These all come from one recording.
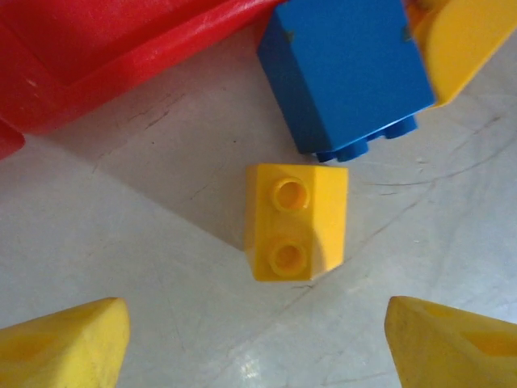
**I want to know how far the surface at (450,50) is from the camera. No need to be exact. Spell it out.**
Three inches.

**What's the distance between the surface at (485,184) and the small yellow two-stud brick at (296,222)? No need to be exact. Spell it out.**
Four inches.

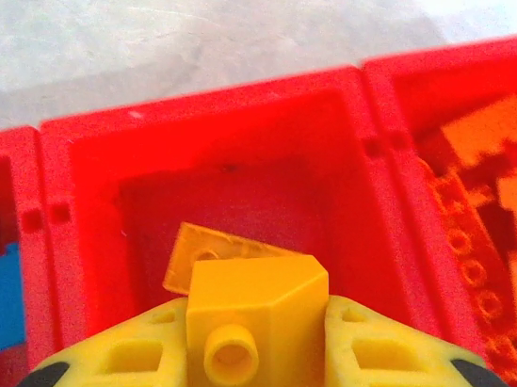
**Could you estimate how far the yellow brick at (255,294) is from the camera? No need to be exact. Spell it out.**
Three inches.

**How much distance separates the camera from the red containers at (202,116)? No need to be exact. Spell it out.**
Five inches.

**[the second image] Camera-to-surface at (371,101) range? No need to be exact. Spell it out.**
Five inches.

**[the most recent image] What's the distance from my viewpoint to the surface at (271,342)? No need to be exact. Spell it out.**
Three inches.

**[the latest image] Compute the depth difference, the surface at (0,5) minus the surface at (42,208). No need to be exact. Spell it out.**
Four inches.

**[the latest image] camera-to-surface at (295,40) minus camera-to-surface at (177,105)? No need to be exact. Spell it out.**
Four inches.

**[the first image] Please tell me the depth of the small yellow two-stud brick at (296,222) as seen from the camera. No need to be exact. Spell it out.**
Three inches.

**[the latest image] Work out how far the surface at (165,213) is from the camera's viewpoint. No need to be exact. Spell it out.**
Eight inches.

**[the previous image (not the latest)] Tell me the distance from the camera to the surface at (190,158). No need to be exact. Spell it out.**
Four inches.

